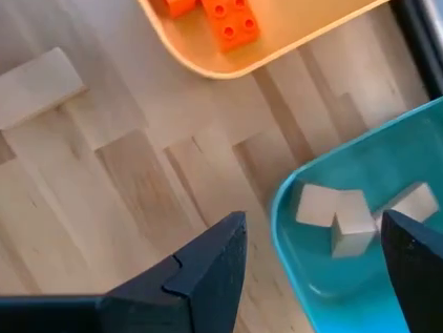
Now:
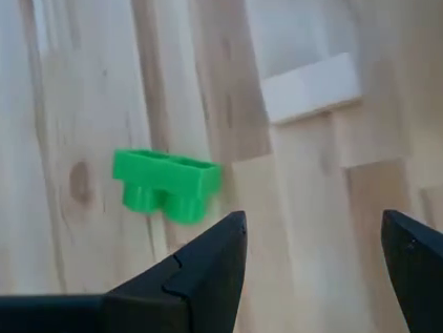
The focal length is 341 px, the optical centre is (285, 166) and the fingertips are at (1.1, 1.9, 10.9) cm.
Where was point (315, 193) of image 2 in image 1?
[75, 179]
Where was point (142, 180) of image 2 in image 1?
out of view
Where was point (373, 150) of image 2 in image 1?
[114, 128]
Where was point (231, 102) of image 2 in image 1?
out of view
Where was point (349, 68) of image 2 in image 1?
[65, 62]
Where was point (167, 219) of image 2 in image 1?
out of view
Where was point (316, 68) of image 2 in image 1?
[29, 69]
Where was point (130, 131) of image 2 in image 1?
out of view
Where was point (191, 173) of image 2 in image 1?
out of view
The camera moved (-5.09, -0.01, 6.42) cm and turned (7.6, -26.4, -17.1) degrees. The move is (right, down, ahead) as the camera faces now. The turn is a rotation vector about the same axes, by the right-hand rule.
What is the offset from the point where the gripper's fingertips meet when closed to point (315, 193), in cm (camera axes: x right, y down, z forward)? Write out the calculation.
Match in image 1: (75, 179)
Lens distortion: small
Without the rotation = (75, 179) rotated by (-7.6, 26.4, 17.1) degrees = (250, 187)
Disparity in x = 250 − 315 = -65 px
Pixels from centre = 250 − 285 = -35 px
Depth = (focal length × move right − pixels from centre × move ahead) / disparity = (341 × (-5.09) − (-35) × 6.42) / (-65) = (-1735.69 − (-224.7)) / (-65) = -1510.99 / (-65) = 23.2 cm
Right of the camera = (x − centre x) × depth / focal length = (315 − 285) × 23.2 / 341 = 2.0 cm
Down from the camera = (y − centre y) × depth / focal length = (193 − 166) × 23.2 / 341 = 1.8 cm
Offset = (right, down, depth) − fingertips = (2.0, 1.8, 23.2) − (1.1, 1.9, 10.9) = (0.9, -0.1, 12.3) cm
Would the fingertips close on that exact spot? no
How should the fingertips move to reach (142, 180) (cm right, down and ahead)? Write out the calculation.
Match in image 1: out of view, so can't triangulate
Estimated depth ≈ 21.4 cm
Right of the camera = (x − centre x) × depth / focal length = (142 − 285) × 21.4 / 341 = -9.0 cm
Down from the camera = (y − centre y) × depth / focal length = (180 − 166) × 21.4 / 341 = 0.9 cm
Offset = (right, down, depth) − fingertips = (-9.0, 0.9, 21.4) − (1.1, 1.9, 10.9) = (-10.1, -1.0, 10.5) cm
Would the fingertips close on that exact spot? no
